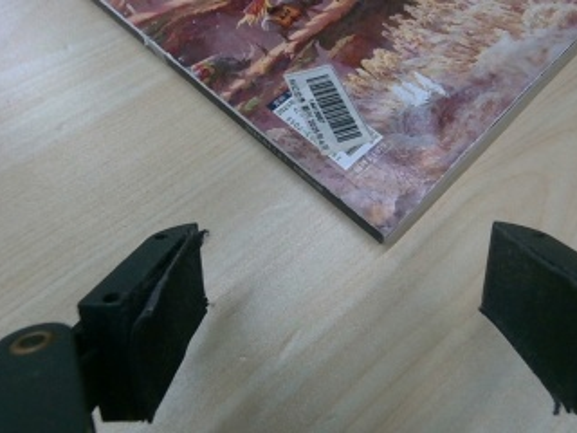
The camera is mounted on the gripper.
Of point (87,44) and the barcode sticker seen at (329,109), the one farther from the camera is point (87,44).
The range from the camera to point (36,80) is 16.1 centimeters.
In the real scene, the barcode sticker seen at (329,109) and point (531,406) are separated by 11.1 centimeters, point to point.
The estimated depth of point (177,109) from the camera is 15.2 centimeters.
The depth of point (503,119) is 13.9 centimeters.
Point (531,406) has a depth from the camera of 10.1 centimeters.
